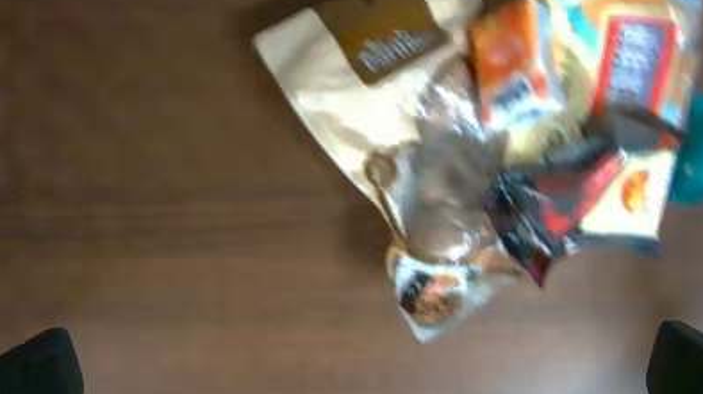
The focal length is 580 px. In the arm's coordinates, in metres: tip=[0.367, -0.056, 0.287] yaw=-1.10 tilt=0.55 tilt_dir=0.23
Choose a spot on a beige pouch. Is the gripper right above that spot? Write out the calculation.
Beige pouch: at (372, 49)
Spot straight below the gripper: (302, 235)
Offset right in the image ≈ 0.040 m
Offset up in the image ≈ 0.119 m
Image right, in the arm's axes = (cos(yaw), sin(yaw)) = (cos(-1.10), sin(-1.10)) = (0.454, -0.891)
Image up, in the arm's axes = (-sin(yaw), cos(yaw)) = (0.891, 0.454)
Move = offset right × image right + offset up × image up = 0.040 × (0.454, -0.891) + 0.119 × (0.891, 0.454) = (0.124, 0.018) m
New position = tip + move = (0.367, -0.056) + (0.124, 0.018) = (0.491, -0.038) m
Length of the move = √(0.124² + 0.018²) = 0.125 m
Lined up (within 0.02 m)? 0.125 ≥ 0.02, so no
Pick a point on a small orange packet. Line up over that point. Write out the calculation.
Small orange packet: at (512, 79)
Spot straight below the gripper: (302, 235)
Offset right in the image ≈ 0.126 m
Offset up in the image ≈ 0.100 m
Image right, in the arm's axes = (cos(yaw), sin(yaw)) = (cos(-1.10), sin(-1.10)) = (0.454, -0.891)
Image up, in the arm's axes = (-sin(yaw), cos(yaw)) = (0.891, 0.454)
Move = offset right × image right + offset up × image up = 0.126 × (0.454, -0.891) + 0.100 × (0.891, 0.454) = (0.146, -0.067) m
New position = tip + move = (0.367, -0.056) + (0.146, -0.067) = (0.513, -0.123) m
Length of the move = √(0.146² + (-0.067)²) = 0.161 m
Lined up already (within 0.02 m)? 0.161 ≥ 0.02, so no
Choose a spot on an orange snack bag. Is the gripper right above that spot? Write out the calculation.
Orange snack bag: at (627, 43)
Spot straight below the gripper: (302, 235)
Offset right in the image ≈ 0.206 m
Offset up in the image ≈ 0.126 m
Image right, in the arm's axes = (cos(yaw), sin(yaw)) = (cos(-1.10), sin(-1.10)) = (0.454, -0.891)
Image up, in the arm's axes = (-sin(yaw), cos(yaw)) = (0.891, 0.454)
Move = offset right × image right + offset up × image up = 0.206 × (0.454, -0.891) + 0.126 × (0.891, 0.454) = (0.206, -0.126) m
New position = tip + move = (0.367, -0.056) + (0.206, -0.126) = (0.573, -0.182) m
Length of the move = √(0.206² + (-0.126)²) = 0.241 m
Lined up (within 0.02 m)? 0.241 ≥ 0.02, so no
